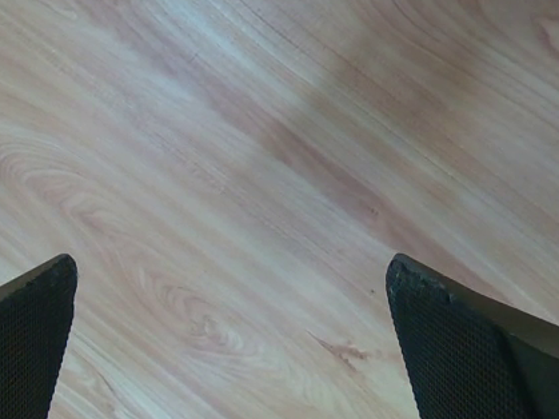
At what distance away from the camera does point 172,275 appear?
0.250 meters

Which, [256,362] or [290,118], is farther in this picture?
[256,362]

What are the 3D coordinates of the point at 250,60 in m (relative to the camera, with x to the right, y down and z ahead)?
(-0.012, -0.058, 0.201)

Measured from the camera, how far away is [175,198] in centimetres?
23.2

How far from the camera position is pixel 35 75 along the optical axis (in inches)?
8.70

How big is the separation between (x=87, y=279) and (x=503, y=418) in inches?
8.63

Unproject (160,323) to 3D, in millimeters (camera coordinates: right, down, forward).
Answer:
(-61, 58, 263)

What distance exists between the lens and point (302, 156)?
0.213 m

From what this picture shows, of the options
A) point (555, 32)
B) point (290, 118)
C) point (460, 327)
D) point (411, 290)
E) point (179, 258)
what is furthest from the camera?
point (179, 258)

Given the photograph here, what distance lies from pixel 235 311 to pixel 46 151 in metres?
0.118

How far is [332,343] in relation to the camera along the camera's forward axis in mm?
247

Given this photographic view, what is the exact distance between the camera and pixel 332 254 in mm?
228

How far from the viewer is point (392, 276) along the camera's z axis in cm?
14.9

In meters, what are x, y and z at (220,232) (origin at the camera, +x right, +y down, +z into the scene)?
(-0.027, 0.011, 0.235)

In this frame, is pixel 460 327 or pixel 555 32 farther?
pixel 555 32

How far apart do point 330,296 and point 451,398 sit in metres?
0.128

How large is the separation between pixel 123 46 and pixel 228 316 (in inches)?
5.29

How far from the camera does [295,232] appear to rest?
0.746 ft

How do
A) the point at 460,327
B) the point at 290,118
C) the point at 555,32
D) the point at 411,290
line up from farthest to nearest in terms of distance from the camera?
the point at 290,118, the point at 555,32, the point at 411,290, the point at 460,327

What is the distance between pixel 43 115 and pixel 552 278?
0.228 meters

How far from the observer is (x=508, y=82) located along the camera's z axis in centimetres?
18.8

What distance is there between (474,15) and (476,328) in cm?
12.6

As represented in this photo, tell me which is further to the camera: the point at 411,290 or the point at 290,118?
the point at 290,118
